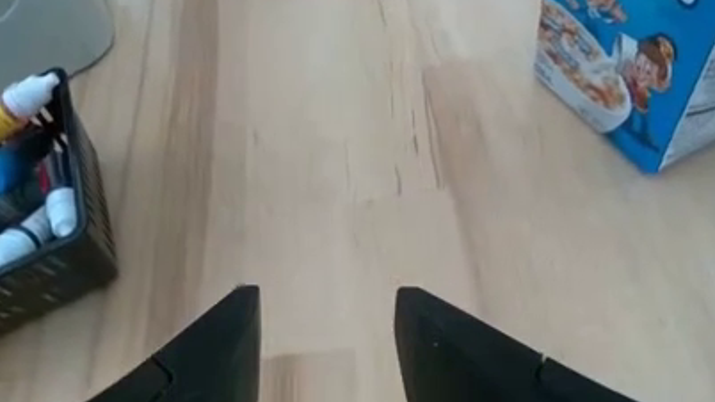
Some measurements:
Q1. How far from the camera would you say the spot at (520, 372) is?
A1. 0.073m

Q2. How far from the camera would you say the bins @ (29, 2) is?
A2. 0.311m

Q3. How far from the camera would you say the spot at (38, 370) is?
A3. 0.240m

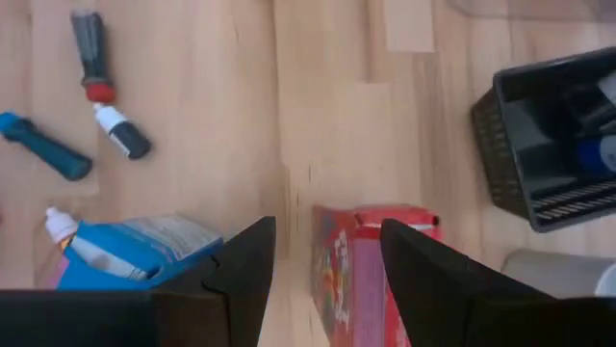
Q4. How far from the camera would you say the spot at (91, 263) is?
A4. 0.110m

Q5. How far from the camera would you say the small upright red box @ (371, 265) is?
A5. 0.122m

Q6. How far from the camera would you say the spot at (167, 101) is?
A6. 0.241m

